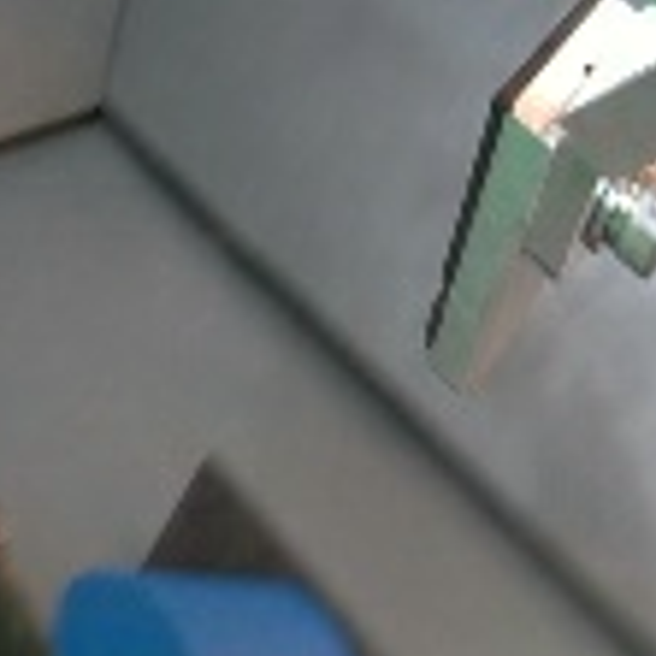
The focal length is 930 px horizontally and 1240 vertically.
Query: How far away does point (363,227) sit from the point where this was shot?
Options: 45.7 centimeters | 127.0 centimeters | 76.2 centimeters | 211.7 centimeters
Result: 45.7 centimeters
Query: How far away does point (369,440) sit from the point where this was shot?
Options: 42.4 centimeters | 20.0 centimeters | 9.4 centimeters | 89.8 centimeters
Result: 42.4 centimeters
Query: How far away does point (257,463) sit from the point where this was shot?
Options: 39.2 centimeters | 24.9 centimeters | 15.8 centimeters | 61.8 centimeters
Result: 39.2 centimeters
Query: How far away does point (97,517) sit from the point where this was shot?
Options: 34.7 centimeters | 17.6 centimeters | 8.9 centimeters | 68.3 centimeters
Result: 34.7 centimeters
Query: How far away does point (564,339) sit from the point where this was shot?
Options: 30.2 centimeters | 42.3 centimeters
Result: 42.3 centimeters
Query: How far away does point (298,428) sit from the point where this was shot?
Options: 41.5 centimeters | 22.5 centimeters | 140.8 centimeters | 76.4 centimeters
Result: 41.5 centimeters
